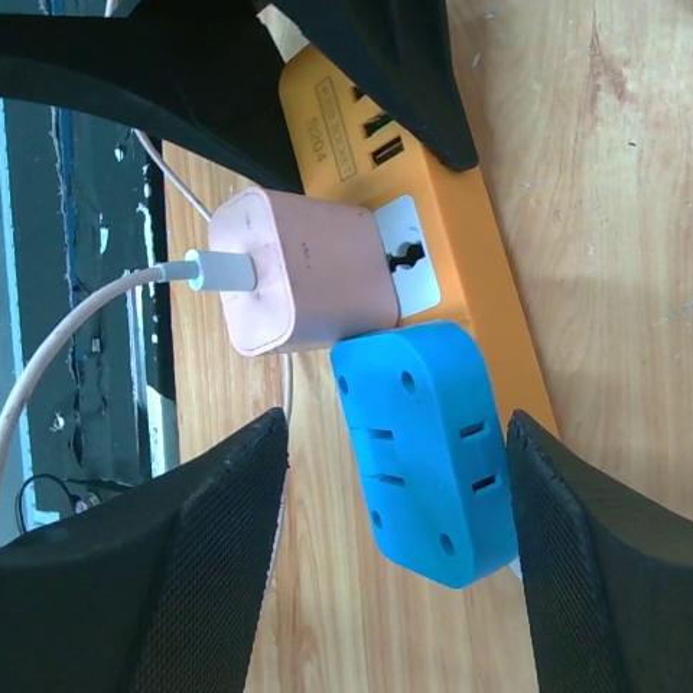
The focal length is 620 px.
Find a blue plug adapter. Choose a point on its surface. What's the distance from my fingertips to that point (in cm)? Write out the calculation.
Where the fingertips would meet: at (395, 425), depth ≈ 14.9 cm
Blue plug adapter: at (426, 448), depth ≈ 15.0 cm
Ahead = object depth - fingertip depth = 15.0 - 14.9 = 0.1 cm
Right of the fingertips ≈ 0.7 cm
Down from the fingertips ≈ 0.6 cm
Total distance = √(ahead² + right² + down²) = √(0.1² + 0.7² + 0.6²) = 0.9 cm
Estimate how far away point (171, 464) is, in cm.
30.4
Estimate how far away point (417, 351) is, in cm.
14.6
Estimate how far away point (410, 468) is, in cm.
15.6
